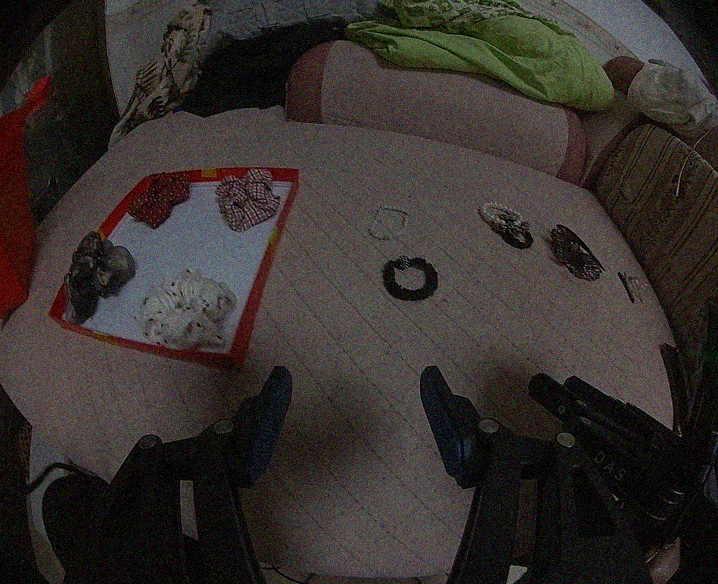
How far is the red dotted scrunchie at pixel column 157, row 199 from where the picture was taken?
25.7 cm
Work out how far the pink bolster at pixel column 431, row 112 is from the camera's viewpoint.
49.2 cm
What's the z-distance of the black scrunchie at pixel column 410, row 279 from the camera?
27.1 cm
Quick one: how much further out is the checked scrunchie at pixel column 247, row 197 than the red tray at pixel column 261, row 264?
5.6 cm
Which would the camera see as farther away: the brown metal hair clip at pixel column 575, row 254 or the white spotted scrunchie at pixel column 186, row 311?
the brown metal hair clip
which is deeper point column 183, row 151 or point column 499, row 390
point column 183, row 151
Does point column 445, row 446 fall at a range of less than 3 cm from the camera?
no
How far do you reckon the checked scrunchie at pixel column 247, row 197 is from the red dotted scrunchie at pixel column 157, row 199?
12.4 cm
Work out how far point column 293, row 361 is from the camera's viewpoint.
20.5 cm
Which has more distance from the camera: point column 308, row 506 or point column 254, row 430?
point column 308, row 506
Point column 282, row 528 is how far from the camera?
13.5 cm
